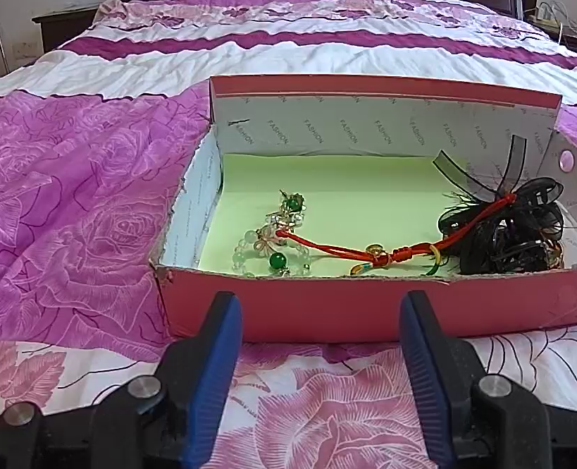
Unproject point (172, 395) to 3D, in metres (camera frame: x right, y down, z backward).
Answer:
(-0.022, 0.031, -0.076)

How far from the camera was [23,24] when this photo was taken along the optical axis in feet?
5.846

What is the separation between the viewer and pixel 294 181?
32.4 cm

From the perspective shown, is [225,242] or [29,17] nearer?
[225,242]

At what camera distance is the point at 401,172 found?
325 millimetres

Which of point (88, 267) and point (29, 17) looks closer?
point (88, 267)

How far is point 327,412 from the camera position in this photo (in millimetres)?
176

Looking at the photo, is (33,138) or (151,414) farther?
(33,138)

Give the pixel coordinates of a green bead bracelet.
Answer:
(271, 246)

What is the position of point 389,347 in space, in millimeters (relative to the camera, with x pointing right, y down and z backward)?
(49, 56, -202)

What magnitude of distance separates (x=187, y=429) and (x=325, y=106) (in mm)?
266

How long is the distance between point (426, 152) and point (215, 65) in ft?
1.366

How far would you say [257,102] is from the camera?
0.298 metres

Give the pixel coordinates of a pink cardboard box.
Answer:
[394, 309]

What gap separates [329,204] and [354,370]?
0.139m

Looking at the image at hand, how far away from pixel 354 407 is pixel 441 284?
66 mm

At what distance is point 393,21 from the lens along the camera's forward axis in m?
1.036

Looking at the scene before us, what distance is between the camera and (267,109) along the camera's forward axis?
0.302m

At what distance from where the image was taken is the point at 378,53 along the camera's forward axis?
718 mm
